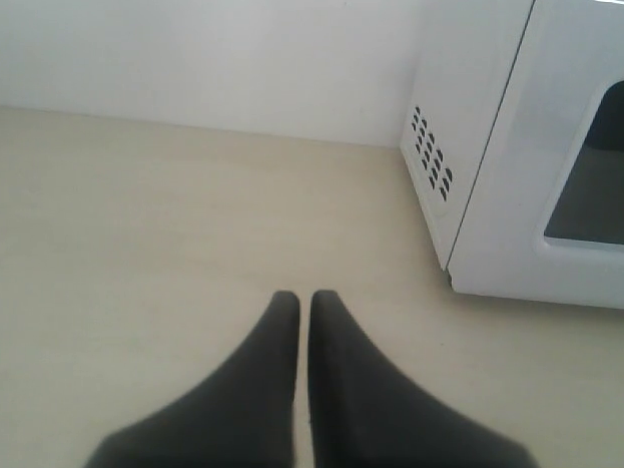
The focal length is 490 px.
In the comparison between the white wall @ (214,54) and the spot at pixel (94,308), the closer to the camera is the spot at pixel (94,308).
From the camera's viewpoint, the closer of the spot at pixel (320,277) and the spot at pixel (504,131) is the spot at pixel (504,131).
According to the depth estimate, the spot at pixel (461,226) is 40 cm from the camera.
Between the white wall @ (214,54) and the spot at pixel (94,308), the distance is 34 cm.
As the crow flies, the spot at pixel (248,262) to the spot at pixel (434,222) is 18 cm.
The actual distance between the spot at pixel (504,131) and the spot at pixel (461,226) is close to 9 cm.
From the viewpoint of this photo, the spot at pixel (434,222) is 46 cm away.
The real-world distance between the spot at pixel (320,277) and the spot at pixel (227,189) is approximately 17 cm.
